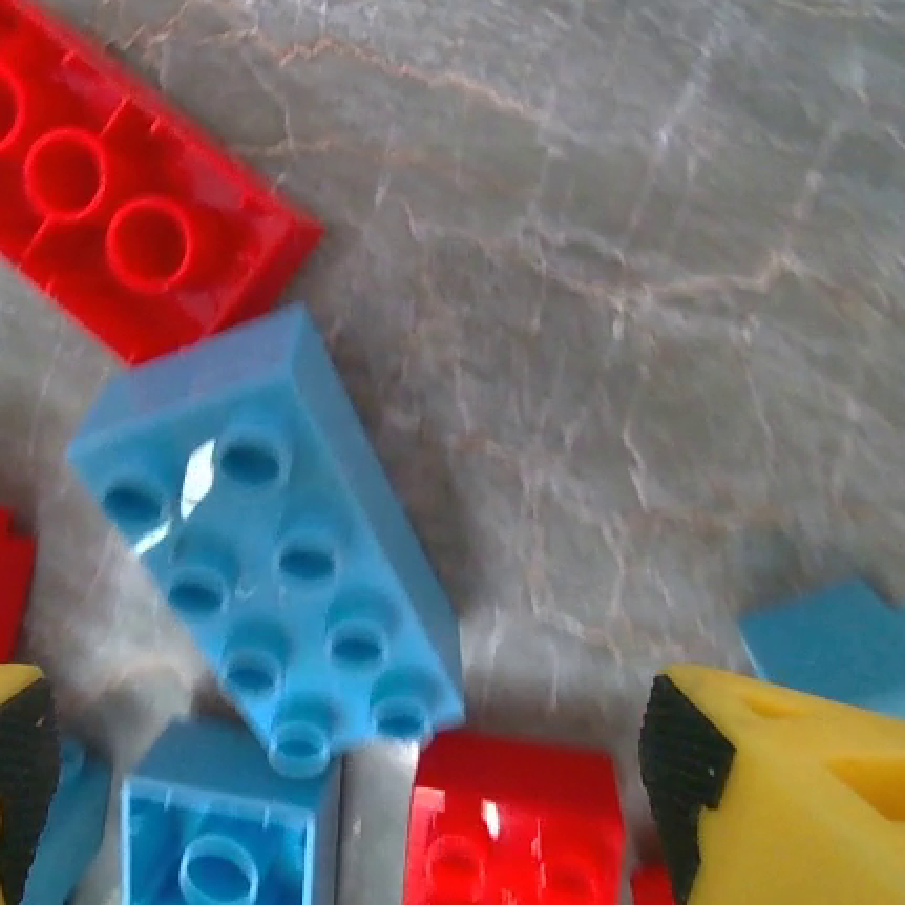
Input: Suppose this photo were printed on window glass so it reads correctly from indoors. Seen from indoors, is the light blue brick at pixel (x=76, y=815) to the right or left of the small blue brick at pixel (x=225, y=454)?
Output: left
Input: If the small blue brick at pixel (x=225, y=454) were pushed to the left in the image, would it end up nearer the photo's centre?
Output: no
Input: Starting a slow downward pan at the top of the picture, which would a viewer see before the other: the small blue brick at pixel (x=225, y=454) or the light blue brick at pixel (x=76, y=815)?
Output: the small blue brick
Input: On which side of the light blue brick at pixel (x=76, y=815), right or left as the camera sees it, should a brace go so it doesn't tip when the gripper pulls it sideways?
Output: right
